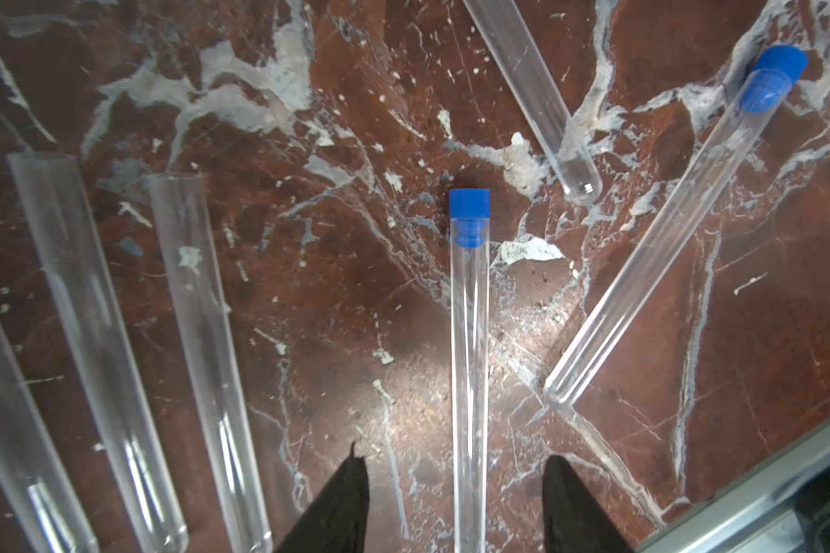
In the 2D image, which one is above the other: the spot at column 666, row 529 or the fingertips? The fingertips.
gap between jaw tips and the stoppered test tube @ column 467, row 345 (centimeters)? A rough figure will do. About 6 centimetres.
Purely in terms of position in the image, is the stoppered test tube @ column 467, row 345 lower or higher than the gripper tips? Higher.
